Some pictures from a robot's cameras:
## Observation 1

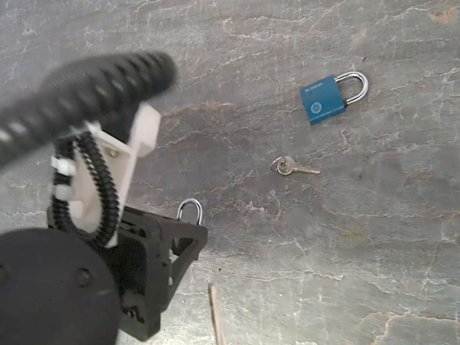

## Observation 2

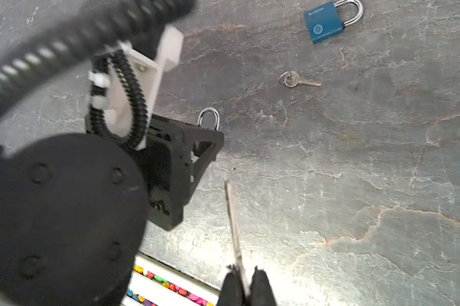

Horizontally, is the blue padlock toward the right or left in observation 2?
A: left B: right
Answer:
B
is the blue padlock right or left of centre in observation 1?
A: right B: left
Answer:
A
